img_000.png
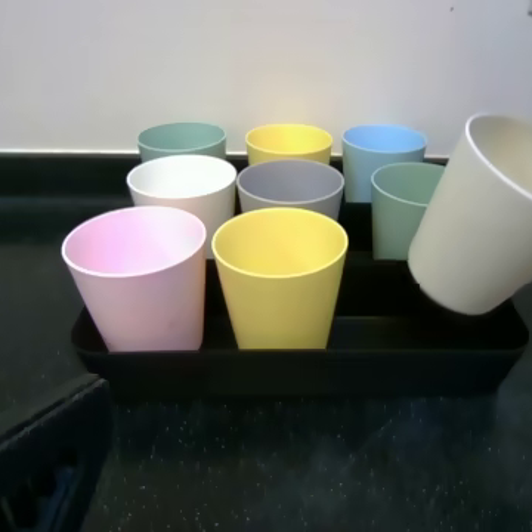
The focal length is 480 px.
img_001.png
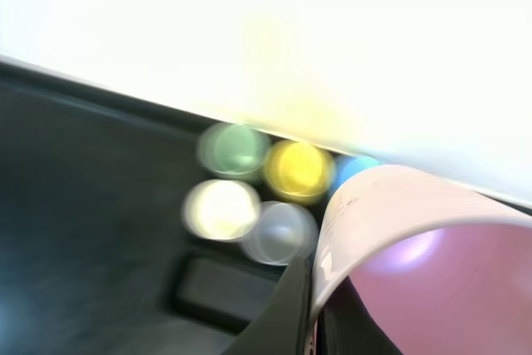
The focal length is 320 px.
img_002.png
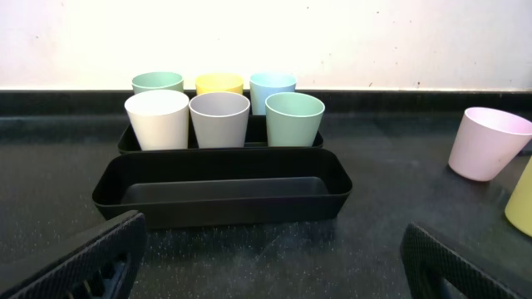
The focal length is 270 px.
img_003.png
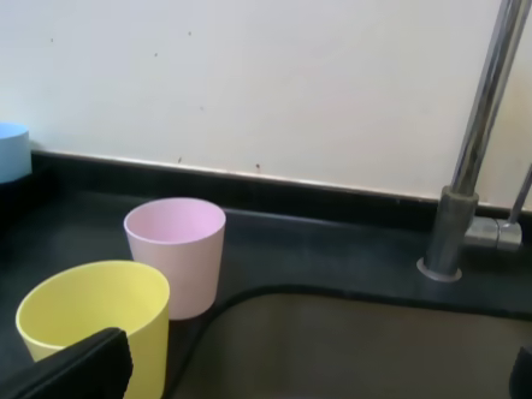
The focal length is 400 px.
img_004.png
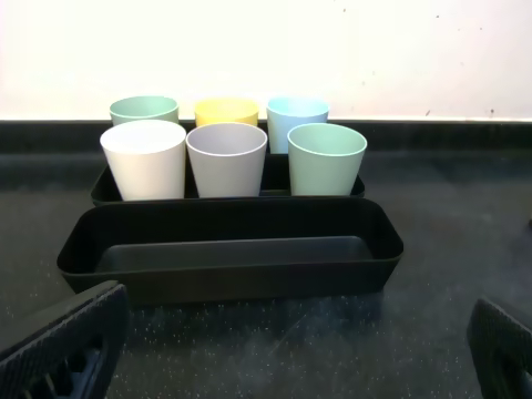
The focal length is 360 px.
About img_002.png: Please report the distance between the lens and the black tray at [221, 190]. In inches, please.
~12.8 inches

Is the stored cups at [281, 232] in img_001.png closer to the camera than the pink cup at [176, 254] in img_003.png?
no

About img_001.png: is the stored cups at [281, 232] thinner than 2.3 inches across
no

